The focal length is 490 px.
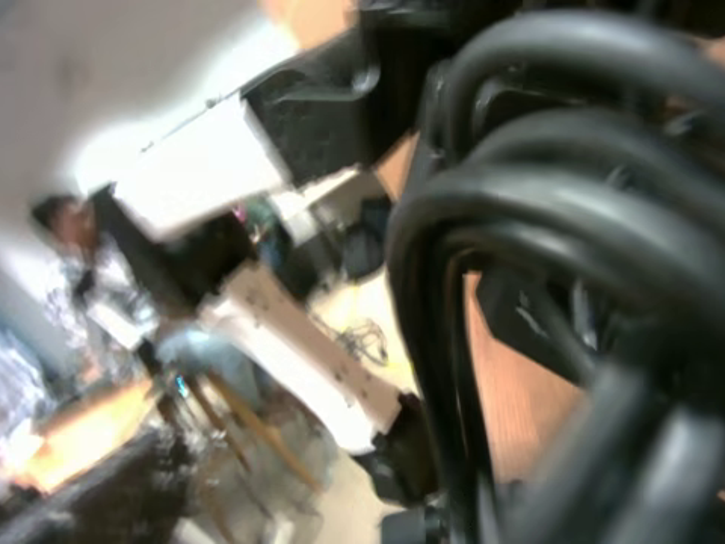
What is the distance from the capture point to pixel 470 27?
0.17 meters

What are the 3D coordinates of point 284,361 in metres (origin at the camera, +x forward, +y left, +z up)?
(0.431, 0.067, -0.078)

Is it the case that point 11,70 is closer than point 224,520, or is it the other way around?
point 224,520

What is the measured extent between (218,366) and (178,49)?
196.1 centimetres

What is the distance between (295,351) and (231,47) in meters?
2.74

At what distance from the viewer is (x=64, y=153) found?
306.5 centimetres

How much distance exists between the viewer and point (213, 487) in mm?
2191

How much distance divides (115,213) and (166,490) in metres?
0.34

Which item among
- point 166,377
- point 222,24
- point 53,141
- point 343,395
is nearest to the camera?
point 343,395

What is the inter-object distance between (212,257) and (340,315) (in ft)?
9.30

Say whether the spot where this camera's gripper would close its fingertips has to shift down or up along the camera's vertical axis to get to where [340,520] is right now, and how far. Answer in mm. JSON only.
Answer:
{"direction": "down", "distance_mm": 790}

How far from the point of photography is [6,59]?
2843 mm

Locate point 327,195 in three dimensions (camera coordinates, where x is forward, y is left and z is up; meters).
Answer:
(3.528, 0.248, 0.545)

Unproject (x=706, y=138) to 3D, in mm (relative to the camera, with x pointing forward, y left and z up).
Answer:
(75, -56, 22)

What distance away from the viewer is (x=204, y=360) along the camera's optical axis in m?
1.70

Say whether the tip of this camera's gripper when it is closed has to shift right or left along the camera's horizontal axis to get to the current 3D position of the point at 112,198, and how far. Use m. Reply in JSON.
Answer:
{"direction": "left", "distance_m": 0.191}

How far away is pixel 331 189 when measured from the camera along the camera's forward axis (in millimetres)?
3510

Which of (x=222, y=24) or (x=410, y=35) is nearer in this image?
(x=410, y=35)

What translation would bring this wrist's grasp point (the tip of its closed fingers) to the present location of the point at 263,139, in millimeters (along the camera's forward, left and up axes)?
(160, 57, 102)

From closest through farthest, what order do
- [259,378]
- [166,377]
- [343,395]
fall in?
[343,395] < [166,377] < [259,378]

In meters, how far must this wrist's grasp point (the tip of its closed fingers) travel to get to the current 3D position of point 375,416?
0.36

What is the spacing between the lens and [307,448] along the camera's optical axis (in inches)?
80.69

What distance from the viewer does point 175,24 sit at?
2734 mm

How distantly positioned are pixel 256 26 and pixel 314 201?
1.25m

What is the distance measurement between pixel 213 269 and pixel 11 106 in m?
3.28

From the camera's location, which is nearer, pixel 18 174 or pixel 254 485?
pixel 254 485

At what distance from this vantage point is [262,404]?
6.279 ft
